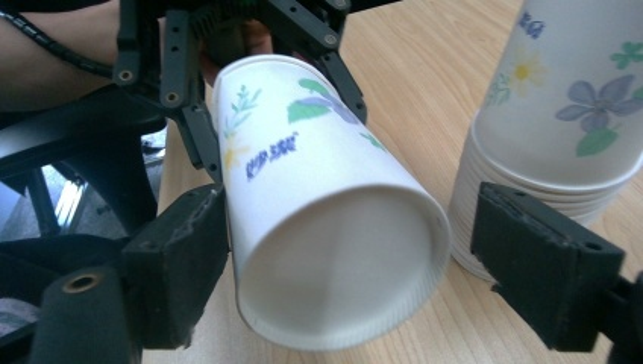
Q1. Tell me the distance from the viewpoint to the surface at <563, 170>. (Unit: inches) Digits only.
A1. 5

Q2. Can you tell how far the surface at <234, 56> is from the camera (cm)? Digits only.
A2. 19

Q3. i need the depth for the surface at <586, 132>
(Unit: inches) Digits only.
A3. 5

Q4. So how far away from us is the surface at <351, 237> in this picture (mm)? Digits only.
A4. 89

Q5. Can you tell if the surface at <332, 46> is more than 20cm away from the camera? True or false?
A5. false

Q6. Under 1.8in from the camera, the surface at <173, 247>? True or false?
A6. false

